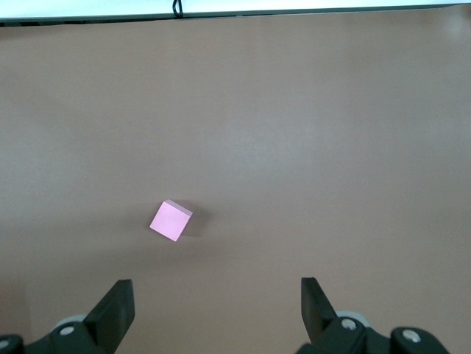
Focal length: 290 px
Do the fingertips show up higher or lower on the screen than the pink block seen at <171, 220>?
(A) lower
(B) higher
(A) lower

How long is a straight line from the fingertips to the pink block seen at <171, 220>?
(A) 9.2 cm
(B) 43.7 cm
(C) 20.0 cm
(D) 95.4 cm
(B) 43.7 cm

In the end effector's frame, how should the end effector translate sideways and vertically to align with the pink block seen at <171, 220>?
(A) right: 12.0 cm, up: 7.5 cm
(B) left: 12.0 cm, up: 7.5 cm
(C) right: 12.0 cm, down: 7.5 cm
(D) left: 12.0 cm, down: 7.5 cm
(D) left: 12.0 cm, down: 7.5 cm

